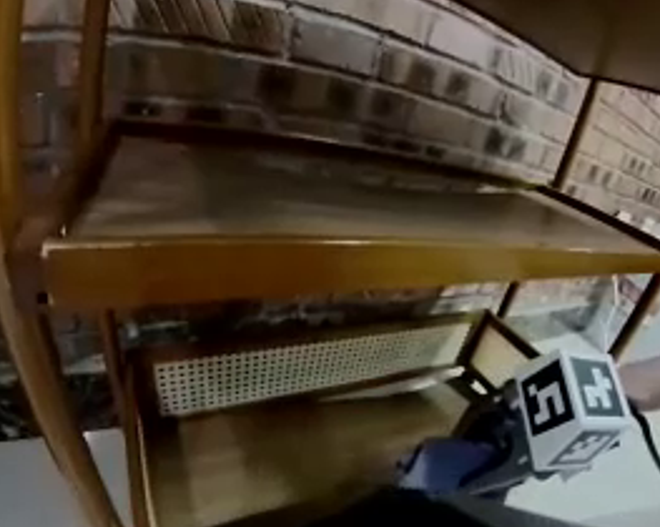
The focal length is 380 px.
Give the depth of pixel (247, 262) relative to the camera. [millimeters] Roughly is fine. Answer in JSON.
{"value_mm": 134}
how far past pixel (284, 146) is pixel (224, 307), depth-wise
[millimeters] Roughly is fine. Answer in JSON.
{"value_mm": 143}
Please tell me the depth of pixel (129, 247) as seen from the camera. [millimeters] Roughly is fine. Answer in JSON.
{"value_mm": 114}
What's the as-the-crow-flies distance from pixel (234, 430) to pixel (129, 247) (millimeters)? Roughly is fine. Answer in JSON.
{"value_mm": 485}
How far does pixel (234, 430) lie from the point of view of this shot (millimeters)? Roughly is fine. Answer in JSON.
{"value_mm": 524}
